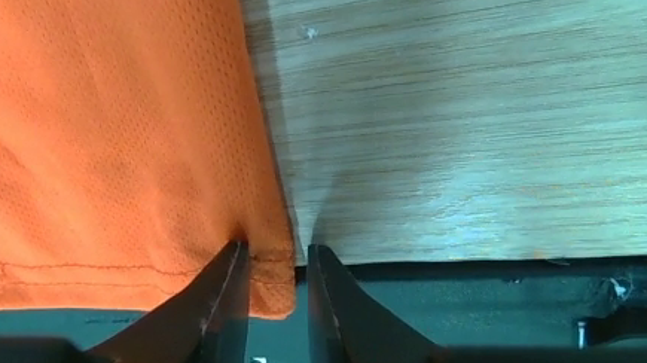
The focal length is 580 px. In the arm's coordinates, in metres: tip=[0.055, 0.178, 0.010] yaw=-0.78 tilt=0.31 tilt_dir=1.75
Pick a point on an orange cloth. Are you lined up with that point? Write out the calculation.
Orange cloth: pixel (37, 125)
Where the gripper would land: (275, 258)
Offset right in the picture ~ -0.056 m
Offset up in the picture ~ 0.033 m
Picture right, in the arm's axes = (cos(yaw), sin(yaw)) = (cos(-0.78), sin(-0.78)) = (0.711, -0.703)
Picture up, in the arm's axes = (-sin(yaw), cos(yaw)) = (0.703, 0.711)
Move = offset right * picture right + offset up * picture up = -0.056 * (0.711, -0.703) + 0.033 * (0.703, 0.711) = (-0.017, 0.063) m
New position = tip + move = (0.055, 0.178) + (-0.017, 0.063) = (0.038, 0.241) m
Distance to move = sqrt((-0.017)**2 + 0.063**2) = 0.065 m
Lined up (within 0.02 m)? 0.065 >= 0.02, so no
